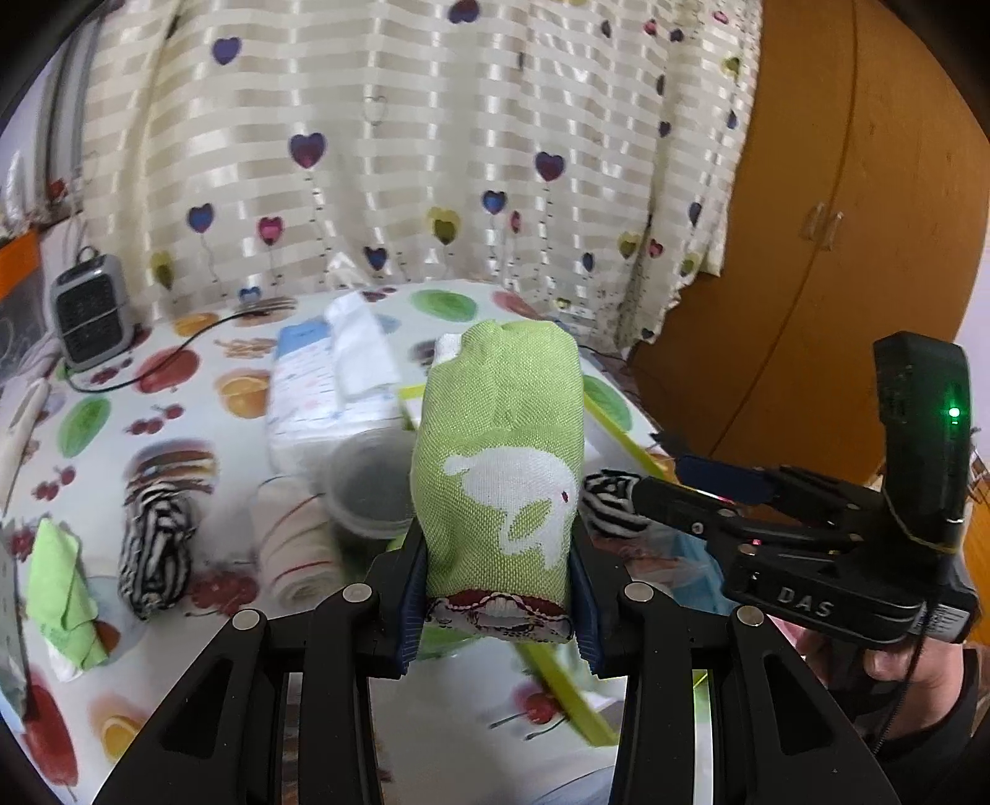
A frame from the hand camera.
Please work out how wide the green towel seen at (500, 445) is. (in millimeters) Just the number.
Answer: 48
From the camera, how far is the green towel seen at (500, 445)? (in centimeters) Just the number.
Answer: 10.6
